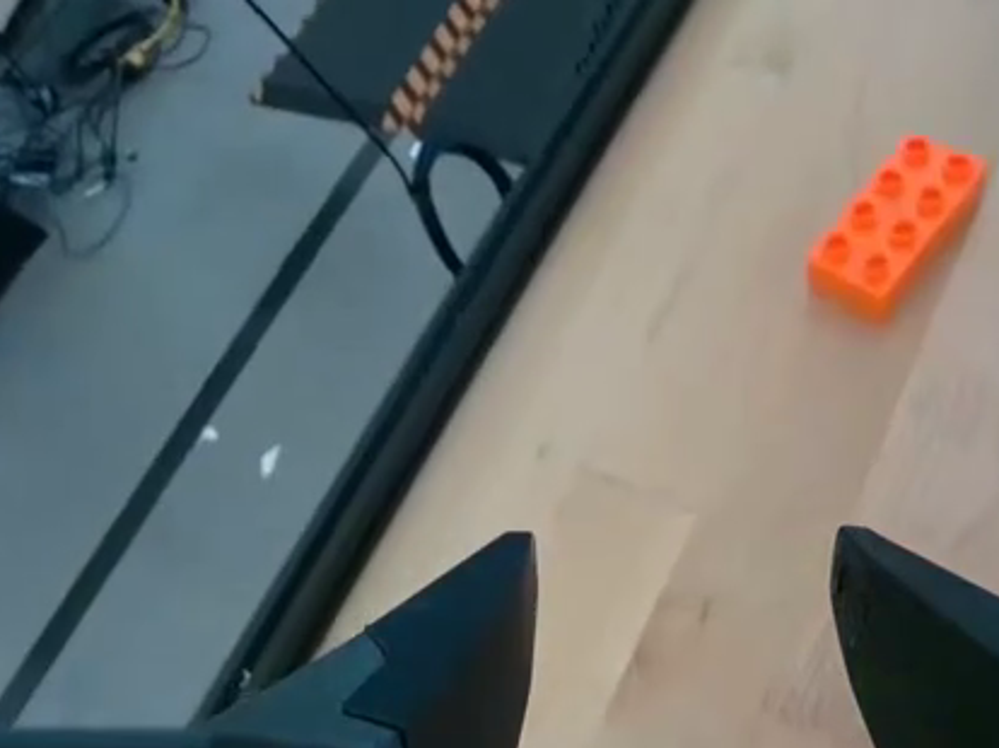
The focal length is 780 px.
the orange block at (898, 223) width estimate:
3.4 cm.
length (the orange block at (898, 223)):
6.7 cm.
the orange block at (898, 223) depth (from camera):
27.4 cm.
